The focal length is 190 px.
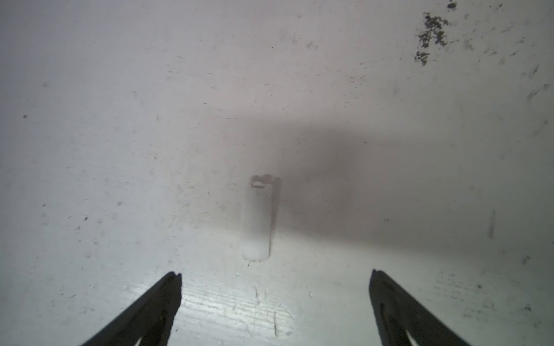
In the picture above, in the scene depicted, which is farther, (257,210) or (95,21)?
(95,21)

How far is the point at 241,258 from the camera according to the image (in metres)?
0.163

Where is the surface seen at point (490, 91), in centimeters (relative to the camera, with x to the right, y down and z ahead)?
(18.6, -6.4, 16.8)

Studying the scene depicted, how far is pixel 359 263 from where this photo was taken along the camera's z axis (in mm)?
159

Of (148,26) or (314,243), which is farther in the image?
(148,26)

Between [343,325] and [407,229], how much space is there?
8.9 centimetres

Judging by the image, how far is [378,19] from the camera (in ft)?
0.588

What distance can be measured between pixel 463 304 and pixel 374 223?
0.088 m

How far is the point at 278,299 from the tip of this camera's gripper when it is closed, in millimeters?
81

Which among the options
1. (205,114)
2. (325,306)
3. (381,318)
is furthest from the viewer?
(205,114)

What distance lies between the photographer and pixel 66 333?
0.537 feet

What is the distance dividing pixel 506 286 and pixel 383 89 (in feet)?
0.579

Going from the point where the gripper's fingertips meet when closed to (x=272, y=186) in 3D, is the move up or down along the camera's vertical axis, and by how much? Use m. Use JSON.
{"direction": "up", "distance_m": 0.037}

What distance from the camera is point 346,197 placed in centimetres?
16.4

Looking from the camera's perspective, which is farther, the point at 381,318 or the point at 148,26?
the point at 148,26

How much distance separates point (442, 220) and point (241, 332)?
185 mm

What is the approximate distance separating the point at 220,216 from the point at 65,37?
22.8cm

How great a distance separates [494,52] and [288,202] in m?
0.220

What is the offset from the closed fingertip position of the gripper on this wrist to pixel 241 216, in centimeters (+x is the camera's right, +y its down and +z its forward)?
(-2.9, -1.3, 7.2)

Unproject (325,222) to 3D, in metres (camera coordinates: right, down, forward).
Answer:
(0.041, 0.041, 0.163)

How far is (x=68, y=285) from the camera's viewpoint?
167 millimetres

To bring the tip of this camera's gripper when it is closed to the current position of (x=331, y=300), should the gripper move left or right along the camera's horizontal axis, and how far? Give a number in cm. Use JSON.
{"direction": "right", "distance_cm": 4.6}

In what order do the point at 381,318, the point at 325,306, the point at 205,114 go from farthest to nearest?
the point at 205,114 > the point at 325,306 > the point at 381,318

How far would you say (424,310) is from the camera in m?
0.069

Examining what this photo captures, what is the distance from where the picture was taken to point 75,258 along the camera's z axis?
0.169 m

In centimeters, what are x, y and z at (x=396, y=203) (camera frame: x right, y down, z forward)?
(10.0, 2.6, 16.2)

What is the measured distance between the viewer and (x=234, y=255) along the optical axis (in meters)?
0.164
